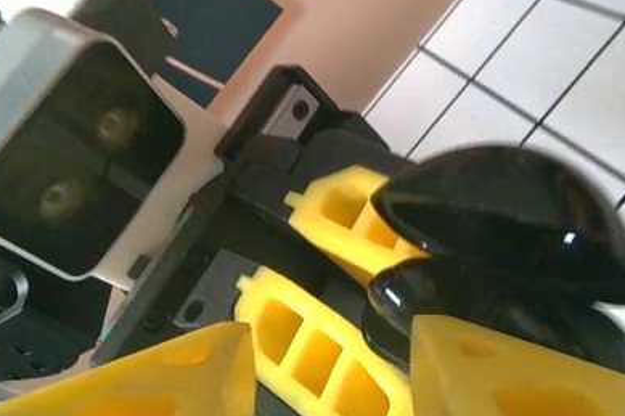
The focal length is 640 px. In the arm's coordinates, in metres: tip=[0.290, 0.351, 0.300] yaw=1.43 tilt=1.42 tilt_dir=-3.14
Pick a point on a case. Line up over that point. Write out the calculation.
Case: at (510, 225)
Going straight down, the gripper lands: below the image
Error right in the image ≈ 0.030 m
Error up in the image ≈ 0.010 m
Image right, in the arm's axes = (cos(yaw), sin(yaw)) = (cos(1.43), sin(1.43)) = (0.140, 0.990)
Image up, in the arm's axes = (-sin(yaw), cos(yaw)) = (-0.990, 0.140)
Move = error right × image right + error up × image up = 0.030 × (0.140, 0.990) + 0.010 × (-0.990, 0.140) = (-0.006, 0.031) m
New position = tip + move = (0.290, 0.351) + (-0.006, 0.031) = (0.284, 0.382) m
Distance to move = √((-0.006)² + 0.031²) = 0.032 m
Lined up before the move (within 0.02 m)? 0.032 ≥ 0.02, so no
